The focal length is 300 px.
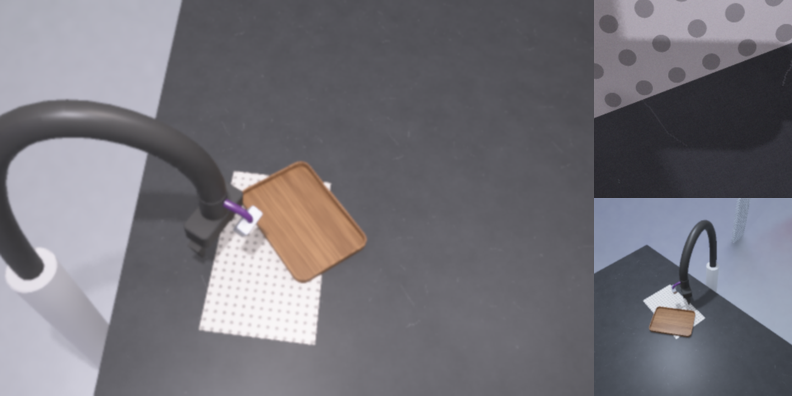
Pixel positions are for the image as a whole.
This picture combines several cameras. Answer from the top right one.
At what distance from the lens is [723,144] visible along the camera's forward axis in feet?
0.505

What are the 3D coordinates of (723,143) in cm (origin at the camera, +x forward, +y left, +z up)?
(15.4, -1.5, -2.2)

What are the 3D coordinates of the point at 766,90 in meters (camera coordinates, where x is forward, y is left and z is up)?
(0.138, -0.034, 0.004)

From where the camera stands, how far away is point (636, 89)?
0.135 meters

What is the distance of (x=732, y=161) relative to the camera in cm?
16.0

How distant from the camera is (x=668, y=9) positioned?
11.7cm

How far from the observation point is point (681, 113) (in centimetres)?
14.3

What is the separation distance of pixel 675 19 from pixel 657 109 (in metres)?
0.045

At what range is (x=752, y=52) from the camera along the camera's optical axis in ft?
0.419

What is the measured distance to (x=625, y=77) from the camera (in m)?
0.131

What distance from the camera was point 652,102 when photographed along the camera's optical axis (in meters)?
0.139

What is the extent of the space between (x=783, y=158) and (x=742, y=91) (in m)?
0.047

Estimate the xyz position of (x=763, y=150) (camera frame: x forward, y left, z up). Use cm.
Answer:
(15.7, -3.6, -2.6)

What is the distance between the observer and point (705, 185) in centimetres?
16.8
